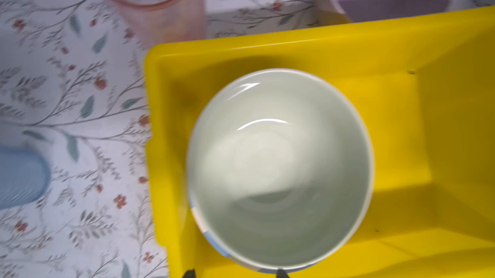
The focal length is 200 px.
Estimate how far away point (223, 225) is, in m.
0.183
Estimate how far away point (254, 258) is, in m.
0.166
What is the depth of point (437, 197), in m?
0.282
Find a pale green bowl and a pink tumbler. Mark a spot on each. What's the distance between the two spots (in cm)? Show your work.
Pale green bowl: pixel (278, 173), depth ≈ 23.5 cm
Pink tumbler: pixel (163, 10), depth ≈ 14.5 cm
Difference across the image ≈ 15.1 cm
Depth difference = 23.5 − 14.5 = 9.0 cm
Total distance = √(difference across the image² + depth difference²) = √(15.1² + 9.0²) = 17.6 cm
